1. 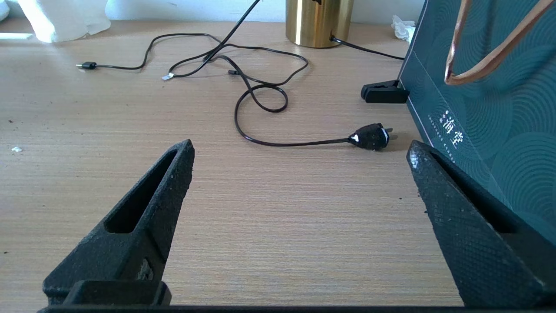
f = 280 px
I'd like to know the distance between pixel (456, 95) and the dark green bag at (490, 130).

61 mm or so.

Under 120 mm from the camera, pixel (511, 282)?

yep

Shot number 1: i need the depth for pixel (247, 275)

About 231 mm from the camera.

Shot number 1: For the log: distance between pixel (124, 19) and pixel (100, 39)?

I'd say 93 mm.

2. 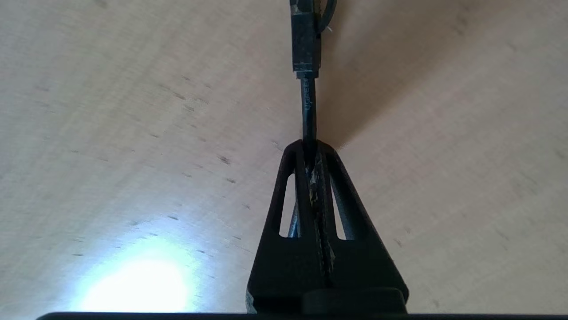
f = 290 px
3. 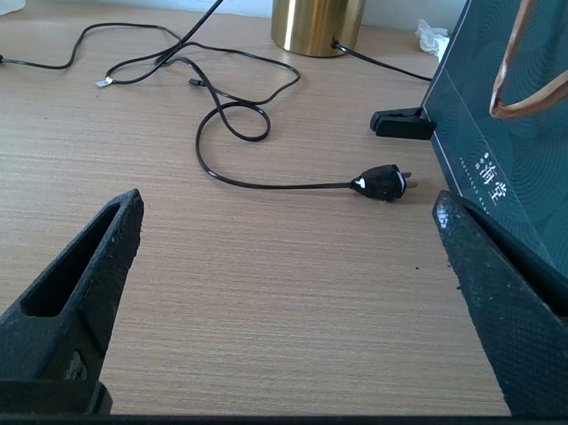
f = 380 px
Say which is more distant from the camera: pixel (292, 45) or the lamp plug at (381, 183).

Probably pixel (292, 45).

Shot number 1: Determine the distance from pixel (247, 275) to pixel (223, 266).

Best guess: 23 mm.

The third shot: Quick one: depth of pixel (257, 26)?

I'd say 538 mm.

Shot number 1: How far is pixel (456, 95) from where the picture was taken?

Approximately 279 mm.

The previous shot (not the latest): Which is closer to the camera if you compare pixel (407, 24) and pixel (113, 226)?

Pretty sure it's pixel (407, 24).

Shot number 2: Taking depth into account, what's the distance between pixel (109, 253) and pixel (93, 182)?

My estimate is 44 mm.

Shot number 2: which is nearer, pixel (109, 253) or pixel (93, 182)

Pixel (93, 182) is in front.

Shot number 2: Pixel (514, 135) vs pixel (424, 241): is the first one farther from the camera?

nope

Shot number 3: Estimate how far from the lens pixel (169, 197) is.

309 mm.

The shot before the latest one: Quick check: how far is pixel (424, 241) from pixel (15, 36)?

Somewhere around 166 mm.

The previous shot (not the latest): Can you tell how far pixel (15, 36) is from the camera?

About 94 mm from the camera.

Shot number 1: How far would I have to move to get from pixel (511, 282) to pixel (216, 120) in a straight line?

Roughly 338 mm in a straight line.

